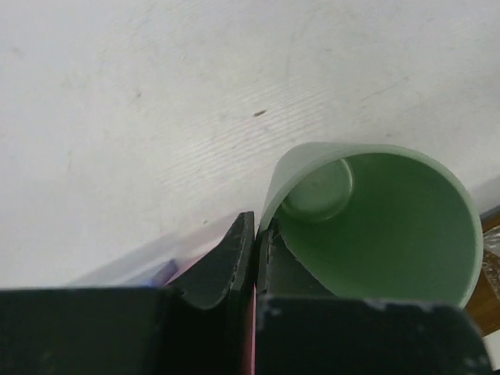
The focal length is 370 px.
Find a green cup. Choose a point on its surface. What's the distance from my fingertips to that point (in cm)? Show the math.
Where the fingertips would meet: at (260, 225), depth ≈ 14.9 cm
Green cup: at (378, 220), depth ≈ 20.3 cm
Ahead = object depth - fingertip depth = 20.3 - 14.9 = 5.4 cm
Right of the fingertips ≈ 6.4 cm
Down from the fingertips ≈ 0.4 cm
Straight-line distance = √(ahead² + right² + down²) = √(5.4² + 6.4² + 0.4²) = 8.4 cm
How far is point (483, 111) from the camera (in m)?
0.351
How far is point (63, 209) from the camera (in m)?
0.383
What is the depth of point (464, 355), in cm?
3.1
